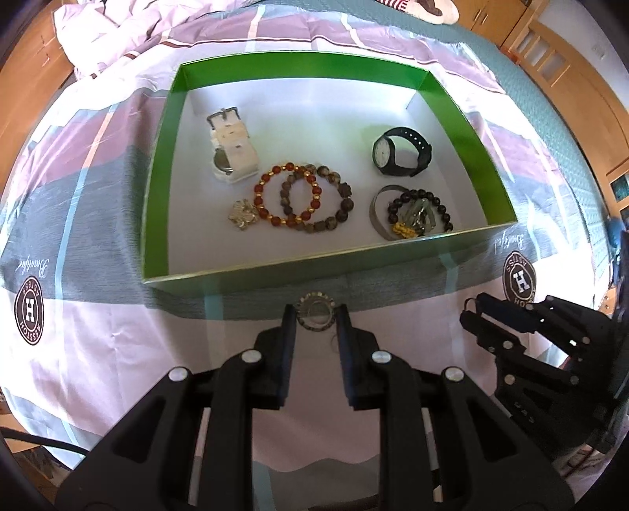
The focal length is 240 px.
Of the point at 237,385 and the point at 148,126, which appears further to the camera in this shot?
the point at 148,126

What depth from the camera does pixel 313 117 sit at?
0.780 feet

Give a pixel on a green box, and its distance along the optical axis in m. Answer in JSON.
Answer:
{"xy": [256, 271], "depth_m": 0.121}

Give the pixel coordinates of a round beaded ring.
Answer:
(315, 312)

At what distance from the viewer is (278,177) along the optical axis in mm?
209

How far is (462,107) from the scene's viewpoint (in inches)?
11.94

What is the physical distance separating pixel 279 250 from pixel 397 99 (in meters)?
0.243

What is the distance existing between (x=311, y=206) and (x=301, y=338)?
0.340 ft

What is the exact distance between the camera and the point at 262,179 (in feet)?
0.665

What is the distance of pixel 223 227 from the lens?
18.8cm

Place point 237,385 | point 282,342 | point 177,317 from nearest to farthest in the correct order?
1. point 237,385
2. point 282,342
3. point 177,317

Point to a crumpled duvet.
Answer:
[130, 31]

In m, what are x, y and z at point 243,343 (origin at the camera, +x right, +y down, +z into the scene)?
(-0.053, 0.069, 0.165)

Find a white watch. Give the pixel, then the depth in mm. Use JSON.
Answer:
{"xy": [231, 147], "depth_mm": 150}

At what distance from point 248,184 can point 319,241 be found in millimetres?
81

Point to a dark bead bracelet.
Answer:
[430,196]

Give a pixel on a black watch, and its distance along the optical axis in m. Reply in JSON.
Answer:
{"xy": [401, 151], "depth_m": 0.243}

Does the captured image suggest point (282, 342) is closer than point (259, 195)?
Yes

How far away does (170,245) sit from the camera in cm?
14.3

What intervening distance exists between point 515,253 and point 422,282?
17.2cm

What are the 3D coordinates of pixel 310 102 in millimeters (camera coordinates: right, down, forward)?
(-5, -171, 242)

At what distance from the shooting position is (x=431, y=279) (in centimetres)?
20.3

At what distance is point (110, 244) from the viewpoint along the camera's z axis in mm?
165
